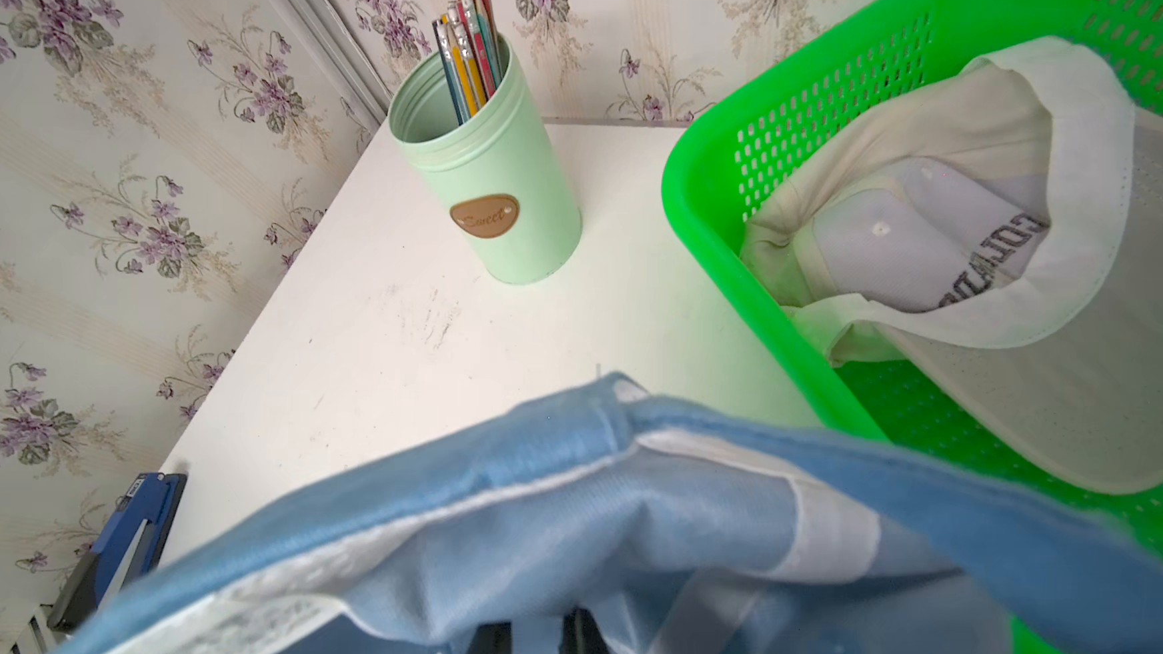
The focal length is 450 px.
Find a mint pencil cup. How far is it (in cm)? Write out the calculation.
Position in the image: (489, 169)
Edges: (432, 189), (549, 140)
Size in pixels = √((549 - 432)² + (189 - 140)²) = 127 px
Physical size ≈ 9.6 cm
Distance = focal length · physical size / size in pixels = 450 · 9.6 / 127 = 34.0 cm
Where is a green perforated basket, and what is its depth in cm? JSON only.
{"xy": [938, 22], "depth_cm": 27.8}
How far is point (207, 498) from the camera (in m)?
0.484
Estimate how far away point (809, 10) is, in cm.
33.6
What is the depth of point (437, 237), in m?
0.503
